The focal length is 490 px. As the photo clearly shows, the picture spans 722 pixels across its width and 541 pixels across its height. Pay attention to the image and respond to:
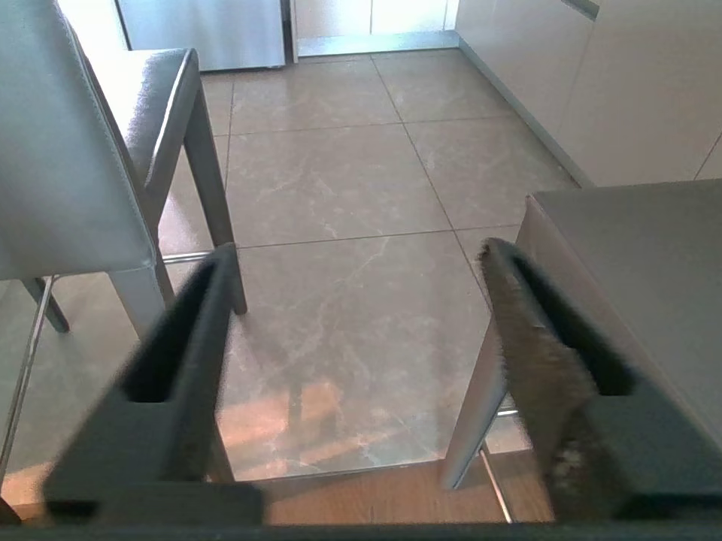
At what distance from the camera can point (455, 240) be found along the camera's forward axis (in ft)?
4.12

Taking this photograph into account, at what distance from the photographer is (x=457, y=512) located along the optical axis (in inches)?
30.76

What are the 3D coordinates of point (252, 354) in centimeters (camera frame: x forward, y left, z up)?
(98.1, 22.5, -17.3)

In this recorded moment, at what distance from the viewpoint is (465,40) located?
203.6cm

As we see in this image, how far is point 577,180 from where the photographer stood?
1384 mm

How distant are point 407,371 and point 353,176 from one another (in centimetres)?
69.8

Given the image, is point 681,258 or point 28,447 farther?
point 28,447

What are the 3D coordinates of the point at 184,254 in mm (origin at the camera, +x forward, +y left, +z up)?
(1199, 451, 41)

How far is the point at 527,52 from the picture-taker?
1.55 meters

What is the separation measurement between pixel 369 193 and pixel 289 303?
0.47 meters

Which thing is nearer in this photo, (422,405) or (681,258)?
(681,258)

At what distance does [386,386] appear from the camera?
3.075 feet

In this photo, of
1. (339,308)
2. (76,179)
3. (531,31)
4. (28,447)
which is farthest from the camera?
(531,31)

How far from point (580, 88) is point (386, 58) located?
3.391ft

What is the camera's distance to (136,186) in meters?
0.37

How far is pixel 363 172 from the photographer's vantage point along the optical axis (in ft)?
4.83

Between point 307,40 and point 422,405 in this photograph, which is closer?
point 422,405

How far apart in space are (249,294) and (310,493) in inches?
18.85

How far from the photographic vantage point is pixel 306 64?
2048 millimetres

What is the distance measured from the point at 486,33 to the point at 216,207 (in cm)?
145.4

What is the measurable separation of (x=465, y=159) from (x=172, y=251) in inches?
36.30

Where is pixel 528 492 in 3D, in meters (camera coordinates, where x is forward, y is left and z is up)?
(0.806, -0.272, -0.364)

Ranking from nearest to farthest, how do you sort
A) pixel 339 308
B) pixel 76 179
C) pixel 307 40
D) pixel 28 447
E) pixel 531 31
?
pixel 76 179 → pixel 28 447 → pixel 339 308 → pixel 531 31 → pixel 307 40
